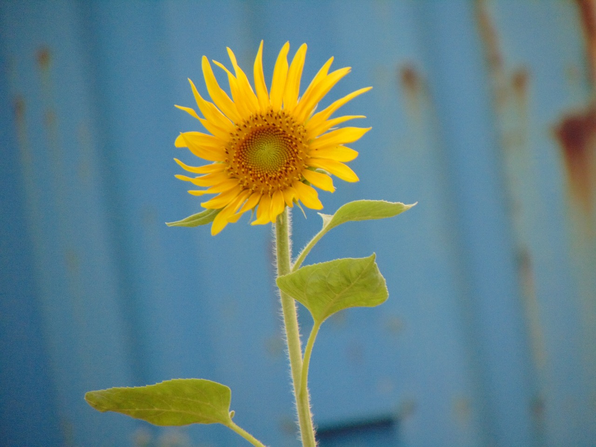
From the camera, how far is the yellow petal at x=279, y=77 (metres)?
0.533
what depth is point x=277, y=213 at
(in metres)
0.515
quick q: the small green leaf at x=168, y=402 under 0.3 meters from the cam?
No
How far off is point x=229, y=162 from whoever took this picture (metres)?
0.553
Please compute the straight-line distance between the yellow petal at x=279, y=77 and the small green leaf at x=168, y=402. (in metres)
0.234
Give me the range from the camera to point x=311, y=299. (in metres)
0.519
